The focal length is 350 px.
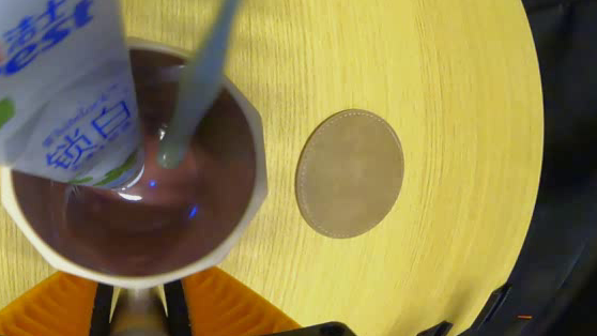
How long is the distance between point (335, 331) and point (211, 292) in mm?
43

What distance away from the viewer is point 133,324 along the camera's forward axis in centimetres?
7.7

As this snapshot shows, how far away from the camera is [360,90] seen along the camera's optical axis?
0.875ft

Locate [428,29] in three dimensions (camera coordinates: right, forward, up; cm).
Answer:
(14.6, 30.6, 14.0)

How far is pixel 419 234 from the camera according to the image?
0.32 metres

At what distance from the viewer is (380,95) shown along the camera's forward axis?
278mm

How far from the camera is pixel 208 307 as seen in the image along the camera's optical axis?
9.3 centimetres

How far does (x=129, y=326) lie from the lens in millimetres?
76

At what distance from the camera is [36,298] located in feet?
0.24

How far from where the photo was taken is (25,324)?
0.06 meters

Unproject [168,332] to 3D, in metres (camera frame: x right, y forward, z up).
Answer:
(-0.029, 0.081, -0.053)

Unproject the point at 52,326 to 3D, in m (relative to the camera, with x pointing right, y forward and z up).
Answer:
(-0.056, 0.065, -0.052)

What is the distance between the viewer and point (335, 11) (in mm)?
252
